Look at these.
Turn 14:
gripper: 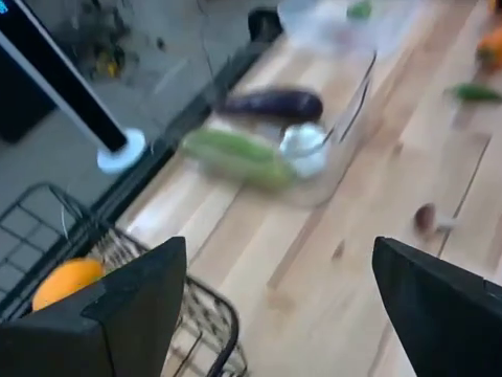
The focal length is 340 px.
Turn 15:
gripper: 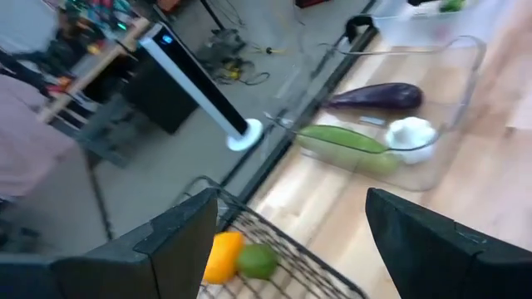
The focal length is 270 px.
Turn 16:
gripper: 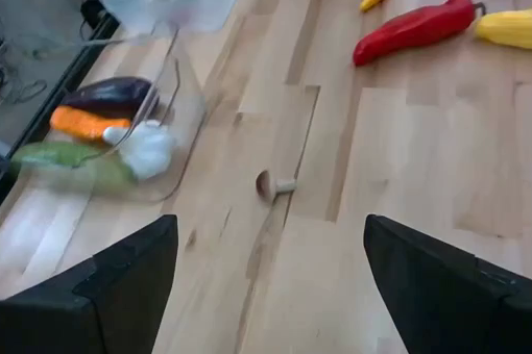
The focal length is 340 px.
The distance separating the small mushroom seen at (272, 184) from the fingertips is 19 centimetres.
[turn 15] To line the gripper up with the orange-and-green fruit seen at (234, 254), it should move 6 centimetres to the left and 21 centimetres down.
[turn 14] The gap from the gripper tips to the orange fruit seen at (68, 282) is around 33 centimetres.
